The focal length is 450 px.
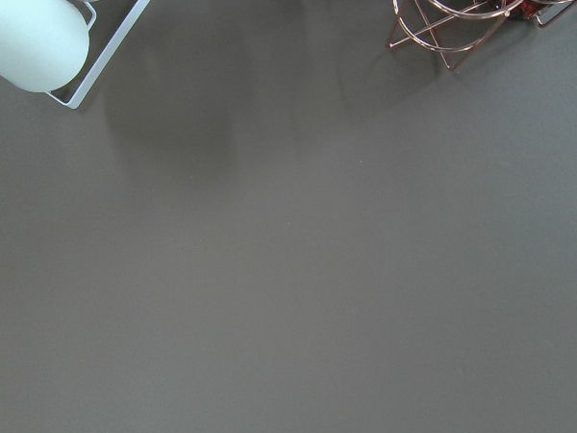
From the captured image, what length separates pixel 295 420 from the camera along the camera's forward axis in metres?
0.404

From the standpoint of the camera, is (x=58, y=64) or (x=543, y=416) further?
(x=543, y=416)

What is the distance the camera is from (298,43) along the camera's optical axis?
0.413 m

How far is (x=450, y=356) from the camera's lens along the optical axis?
39.9 cm

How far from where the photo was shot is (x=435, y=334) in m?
0.400

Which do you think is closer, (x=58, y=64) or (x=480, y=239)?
(x=58, y=64)

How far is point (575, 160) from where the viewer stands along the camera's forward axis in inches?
15.69

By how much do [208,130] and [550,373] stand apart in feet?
1.239

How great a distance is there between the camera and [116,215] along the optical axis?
1.367 feet

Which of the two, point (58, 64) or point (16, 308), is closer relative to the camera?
point (58, 64)

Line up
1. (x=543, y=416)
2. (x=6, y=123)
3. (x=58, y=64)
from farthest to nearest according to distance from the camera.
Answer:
(x=6, y=123) → (x=543, y=416) → (x=58, y=64)

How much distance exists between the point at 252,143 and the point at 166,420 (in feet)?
0.879

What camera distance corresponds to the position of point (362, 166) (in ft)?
1.337

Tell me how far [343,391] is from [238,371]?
3.85 inches

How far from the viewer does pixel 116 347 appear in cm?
41.3

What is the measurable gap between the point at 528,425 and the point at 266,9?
0.444 metres

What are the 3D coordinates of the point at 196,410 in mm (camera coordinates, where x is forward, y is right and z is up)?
(408, -85, -179)

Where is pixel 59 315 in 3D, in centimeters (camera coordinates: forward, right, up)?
(41.7, -21.6, -9.3)

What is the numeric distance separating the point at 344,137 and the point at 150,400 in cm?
30.2

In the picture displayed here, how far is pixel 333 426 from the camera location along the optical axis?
0.402 metres

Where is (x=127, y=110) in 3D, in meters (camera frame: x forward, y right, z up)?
(0.419, -0.150, 0.099)

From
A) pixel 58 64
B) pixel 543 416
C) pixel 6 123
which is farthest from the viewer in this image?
pixel 6 123

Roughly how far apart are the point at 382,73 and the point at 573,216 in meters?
0.213
